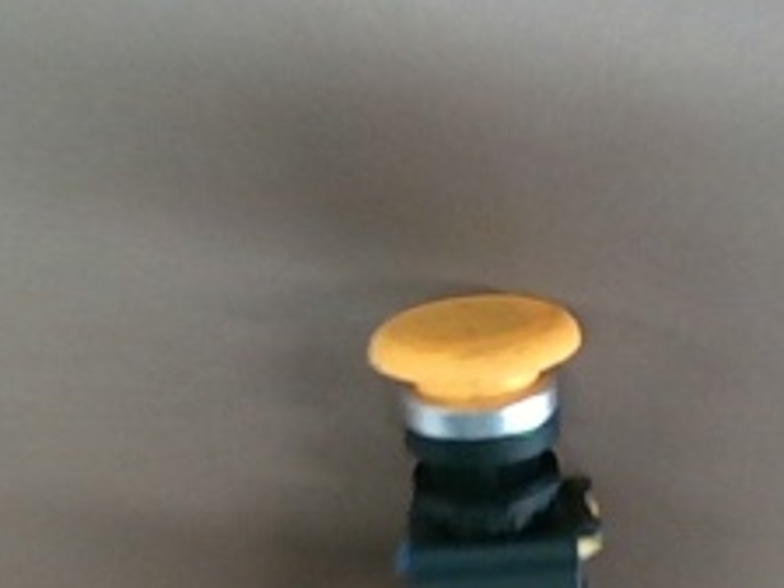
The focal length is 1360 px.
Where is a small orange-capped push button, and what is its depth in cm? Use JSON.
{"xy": [474, 348], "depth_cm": 23.7}
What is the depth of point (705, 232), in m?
0.26
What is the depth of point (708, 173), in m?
0.25
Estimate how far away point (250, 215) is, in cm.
25.6
